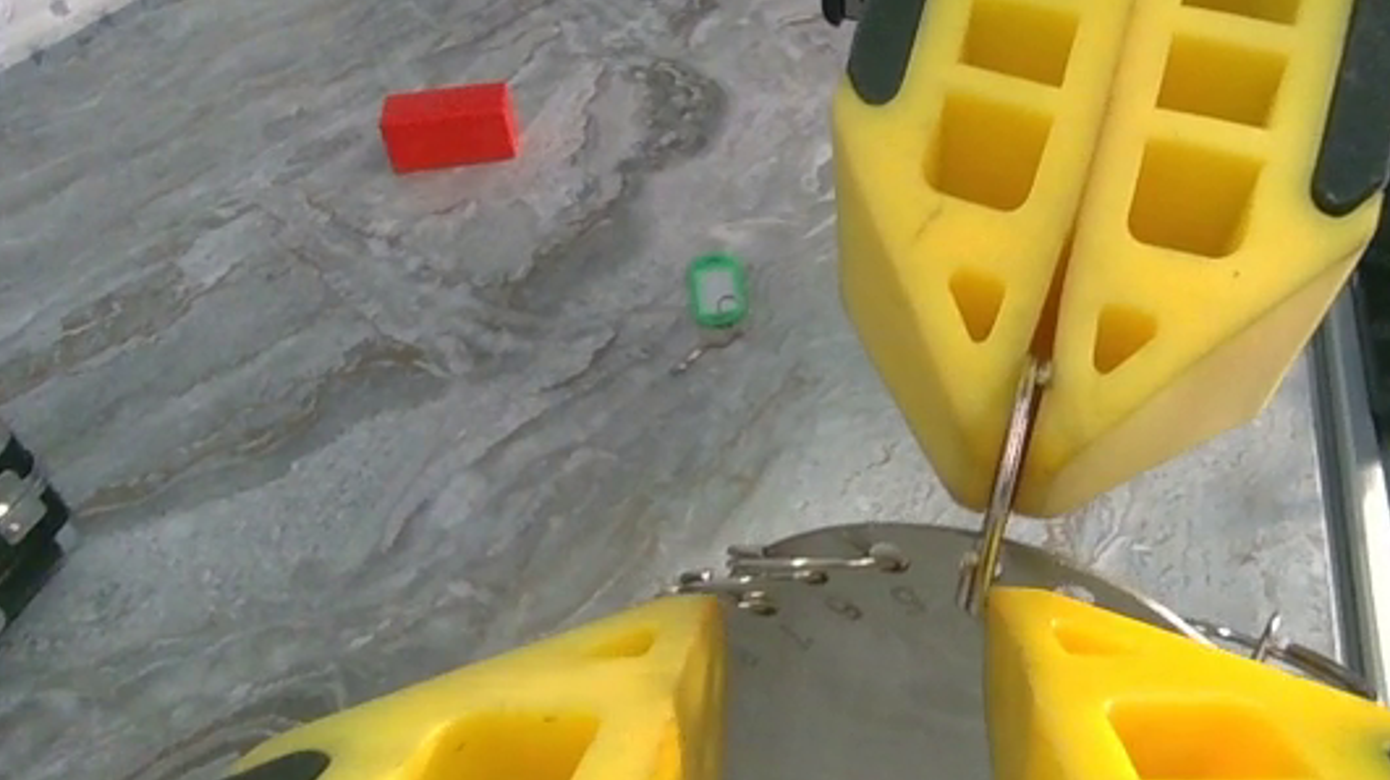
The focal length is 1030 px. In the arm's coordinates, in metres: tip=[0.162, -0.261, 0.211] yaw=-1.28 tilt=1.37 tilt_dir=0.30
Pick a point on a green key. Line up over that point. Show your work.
Green key: pixel (713, 289)
Where the gripper would land: below the picture
Gap right in the picture: about -0.062 m
Gap up in the picture: about 0.287 m
Picture right, in the arm's axes = (cos(yaw), sin(yaw)) = (cos(-1.28), sin(-1.28)) = (0.287, -0.958)
Picture up, in the arm's axes = (-sin(yaw), cos(yaw)) = (0.958, 0.287)
Move = gap right * picture right + gap up * picture up = -0.062 * (0.287, -0.958) + 0.287 * (0.958, 0.287) = (0.257, 0.142) m
Goal = tip + move = (0.162, -0.261) + (0.257, 0.142) = (0.419, -0.119) m
Distance to move = sqrt(0.257^2 + 0.142^2) = 0.294 m
Lined up already (within 0.02 m)? 0.294 >= 0.02, so no
